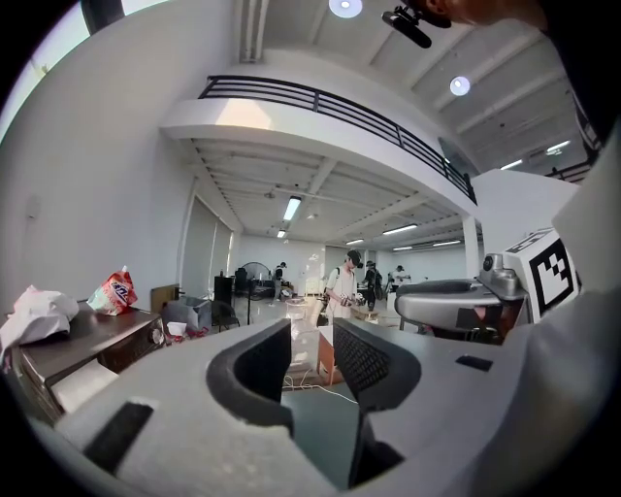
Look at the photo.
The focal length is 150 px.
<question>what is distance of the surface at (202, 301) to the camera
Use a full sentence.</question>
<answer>Measured from the camera, the surface at (202, 301) is 177.9 cm away.</answer>
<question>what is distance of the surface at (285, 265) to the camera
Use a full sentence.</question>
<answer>Measured from the camera, the surface at (285, 265) is 536.6 cm away.</answer>
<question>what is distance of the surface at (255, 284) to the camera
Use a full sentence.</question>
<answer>Measured from the camera, the surface at (255, 284) is 510.8 cm away.</answer>
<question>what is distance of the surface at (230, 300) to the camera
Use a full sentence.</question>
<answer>Measured from the camera, the surface at (230, 300) is 282.0 cm away.</answer>
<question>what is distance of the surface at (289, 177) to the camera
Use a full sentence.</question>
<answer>Measured from the camera, the surface at (289, 177) is 237.2 cm away.</answer>
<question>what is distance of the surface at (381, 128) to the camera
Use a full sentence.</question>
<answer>Measured from the camera, the surface at (381, 128) is 185.3 cm away.</answer>
